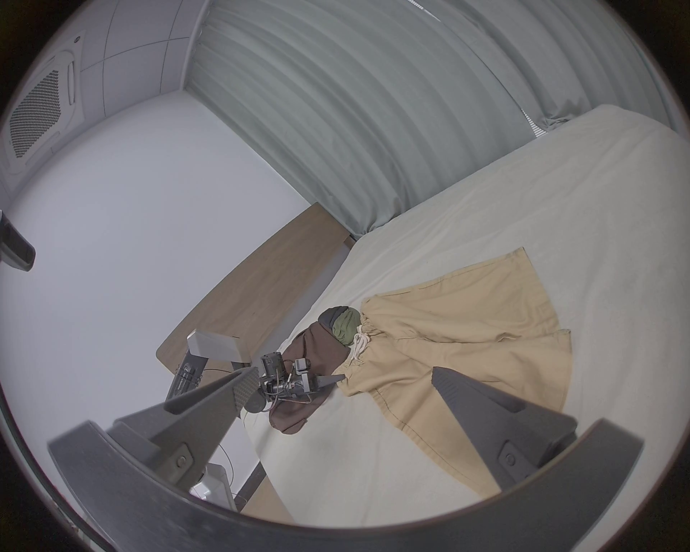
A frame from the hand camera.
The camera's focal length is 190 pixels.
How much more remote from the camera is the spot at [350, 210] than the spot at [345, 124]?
45.7 centimetres

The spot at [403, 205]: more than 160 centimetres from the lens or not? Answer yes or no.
no

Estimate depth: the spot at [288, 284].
113.0 centimetres

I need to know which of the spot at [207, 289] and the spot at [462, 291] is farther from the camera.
the spot at [207, 289]

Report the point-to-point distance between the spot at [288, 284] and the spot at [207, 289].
48.4 centimetres

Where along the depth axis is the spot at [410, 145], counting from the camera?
91.6 centimetres

